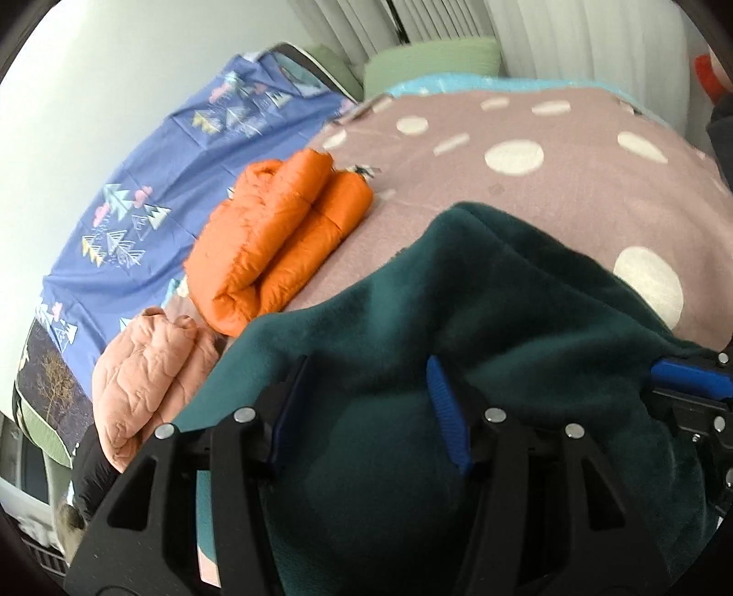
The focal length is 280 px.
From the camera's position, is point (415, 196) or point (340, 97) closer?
point (415, 196)

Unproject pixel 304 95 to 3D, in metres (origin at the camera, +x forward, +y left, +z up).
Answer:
(0.812, 0.223, 0.707)

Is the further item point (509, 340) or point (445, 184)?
point (445, 184)

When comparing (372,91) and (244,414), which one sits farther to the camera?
(372,91)

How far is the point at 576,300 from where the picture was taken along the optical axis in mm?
107

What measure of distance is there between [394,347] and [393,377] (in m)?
0.013

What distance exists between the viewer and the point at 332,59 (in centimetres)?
88.6

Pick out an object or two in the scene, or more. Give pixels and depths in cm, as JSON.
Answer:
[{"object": "blue patterned sheet", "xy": [161, 184], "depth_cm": 68.6}, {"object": "peach quilted garment", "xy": [151, 376], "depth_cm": 22.4}, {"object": "orange puffer jacket", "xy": [280, 243], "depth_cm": 25.6}, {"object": "dark green fleece garment", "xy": [481, 321], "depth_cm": 11.7}]

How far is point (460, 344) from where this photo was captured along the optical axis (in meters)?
0.115

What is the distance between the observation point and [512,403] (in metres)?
0.092

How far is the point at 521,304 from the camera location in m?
0.116

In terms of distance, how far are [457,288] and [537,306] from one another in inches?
1.57

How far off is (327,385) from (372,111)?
29.07 inches

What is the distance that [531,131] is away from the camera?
27.1 centimetres

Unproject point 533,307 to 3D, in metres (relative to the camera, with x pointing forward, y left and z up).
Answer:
(0.114, -0.077, -0.007)

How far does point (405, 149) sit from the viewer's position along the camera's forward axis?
463 millimetres

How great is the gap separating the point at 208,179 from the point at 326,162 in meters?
0.715

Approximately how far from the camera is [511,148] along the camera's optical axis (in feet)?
0.888
